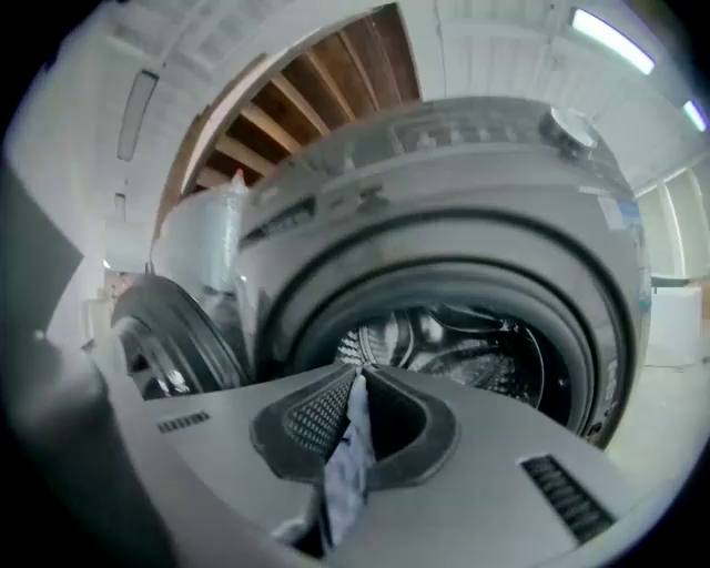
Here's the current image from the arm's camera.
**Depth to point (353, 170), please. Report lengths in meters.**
about 0.141 m

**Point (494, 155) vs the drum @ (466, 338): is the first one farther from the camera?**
no

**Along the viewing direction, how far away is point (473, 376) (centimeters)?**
about 48.0 cm

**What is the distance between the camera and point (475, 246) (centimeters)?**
about 11.2 cm

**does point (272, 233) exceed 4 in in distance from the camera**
yes

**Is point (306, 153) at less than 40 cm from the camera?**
yes

